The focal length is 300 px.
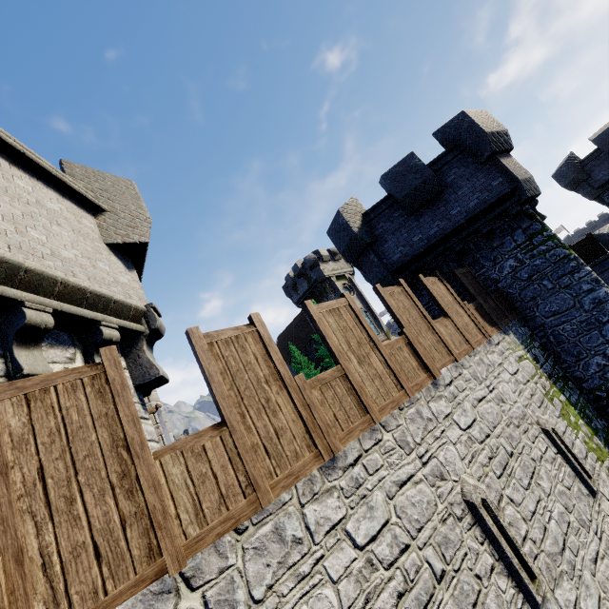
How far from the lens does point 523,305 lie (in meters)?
9.77

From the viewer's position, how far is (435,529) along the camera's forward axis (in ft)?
13.3

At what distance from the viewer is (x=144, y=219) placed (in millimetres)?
6234

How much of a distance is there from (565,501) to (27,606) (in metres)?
7.90

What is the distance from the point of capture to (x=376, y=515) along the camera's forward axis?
3.77 metres

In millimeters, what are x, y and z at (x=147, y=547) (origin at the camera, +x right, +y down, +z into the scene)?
(-1339, 2080, 2605)

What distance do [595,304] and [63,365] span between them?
42.2 feet

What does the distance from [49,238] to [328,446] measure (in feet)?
15.6

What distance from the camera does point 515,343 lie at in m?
8.48

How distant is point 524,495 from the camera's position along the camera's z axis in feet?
17.3

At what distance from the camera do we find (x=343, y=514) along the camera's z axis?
358 cm

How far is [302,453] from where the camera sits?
3742 mm

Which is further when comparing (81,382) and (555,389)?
(555,389)

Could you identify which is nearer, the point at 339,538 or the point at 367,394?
the point at 339,538

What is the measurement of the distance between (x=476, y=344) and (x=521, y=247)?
491 cm

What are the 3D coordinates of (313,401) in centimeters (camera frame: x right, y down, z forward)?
(12, 131, 414)

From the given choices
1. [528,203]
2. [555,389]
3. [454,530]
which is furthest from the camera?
[528,203]

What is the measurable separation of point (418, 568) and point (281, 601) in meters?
1.82

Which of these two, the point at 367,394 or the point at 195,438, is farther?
the point at 367,394

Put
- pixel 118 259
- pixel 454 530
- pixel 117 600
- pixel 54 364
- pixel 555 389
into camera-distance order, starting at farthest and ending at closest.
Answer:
pixel 555 389 → pixel 118 259 → pixel 454 530 → pixel 54 364 → pixel 117 600

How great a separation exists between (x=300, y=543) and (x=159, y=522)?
4.78 feet

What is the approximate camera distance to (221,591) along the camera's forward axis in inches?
106

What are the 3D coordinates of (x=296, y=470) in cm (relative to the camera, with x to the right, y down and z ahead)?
(-9, 195, 357)
